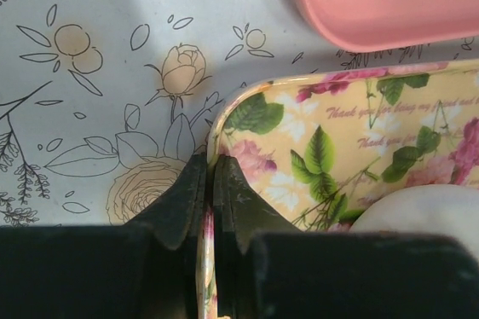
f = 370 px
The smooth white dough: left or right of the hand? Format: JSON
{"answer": "right"}
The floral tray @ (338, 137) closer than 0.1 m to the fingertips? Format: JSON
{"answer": true}
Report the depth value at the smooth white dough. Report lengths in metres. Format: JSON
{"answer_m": 0.205}
